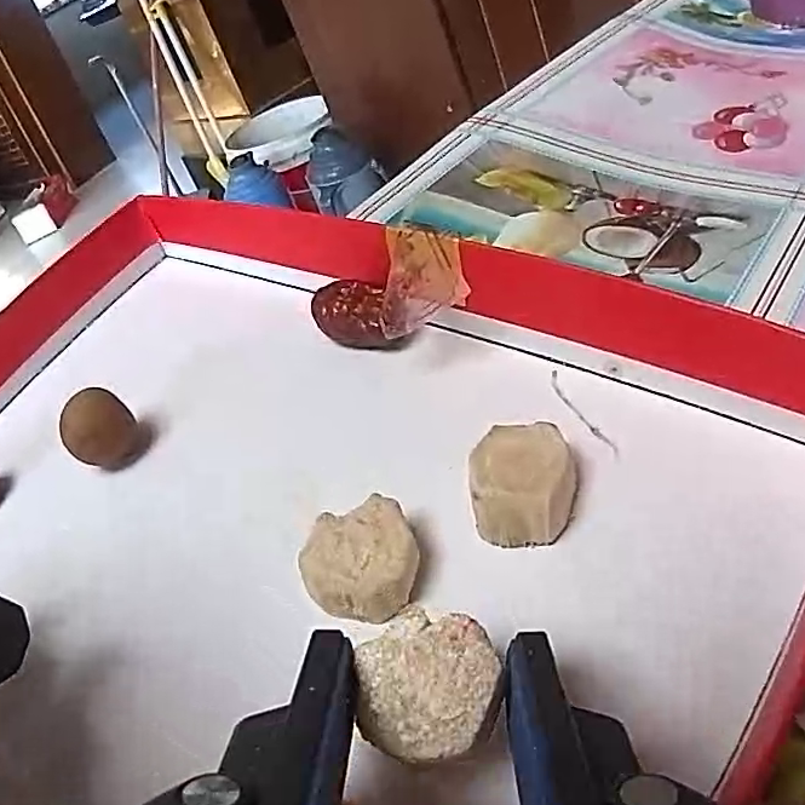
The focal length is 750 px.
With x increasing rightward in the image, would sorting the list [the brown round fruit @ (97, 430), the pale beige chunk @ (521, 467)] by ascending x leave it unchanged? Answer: Yes.
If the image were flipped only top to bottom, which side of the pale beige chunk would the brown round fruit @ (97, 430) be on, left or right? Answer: Left.
